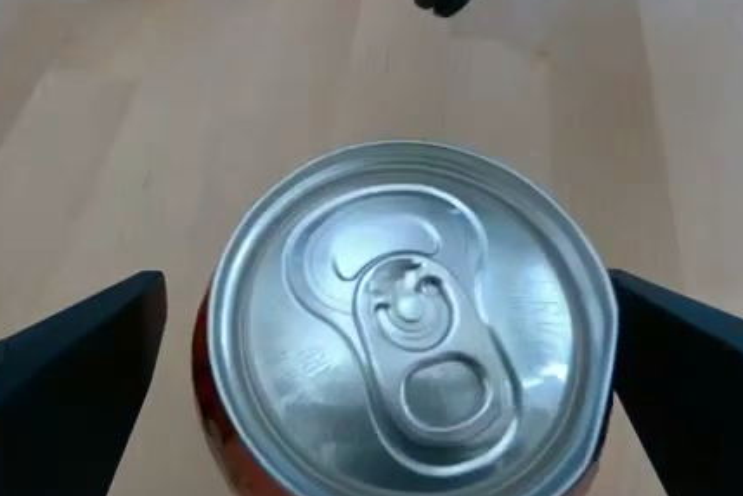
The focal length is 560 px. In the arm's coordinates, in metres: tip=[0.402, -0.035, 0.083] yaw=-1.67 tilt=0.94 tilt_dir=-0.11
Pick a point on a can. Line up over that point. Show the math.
Can: pixel (406, 335)
Going straight down, the gripper lands at: (365, 295)
Gap right in the picture ≈ 0.003 m
Gap up in the picture ≈ -0.016 m
Picture right, in the arm's axes = (cos(yaw), sin(yaw)) = (cos(-1.67), sin(-1.67)) = (-0.099, -0.995)
Picture up, in the arm's axes = (-sin(yaw), cos(yaw)) = (0.995, -0.099)
Move = gap right × picture right + gap up × picture up = 0.003 × (-0.099, -0.995) + (-0.016) × (0.995, -0.099) = (-0.016, -0.001) m
Goal = tip + move = (0.402, -0.035) + (-0.016, -0.001) = (0.386, -0.036) m
Distance to move = √((-0.016)² + (-0.001)²) = 0.016 m
Lined up before moving (within 0.02 m)? 0.016 < 0.02, so yes
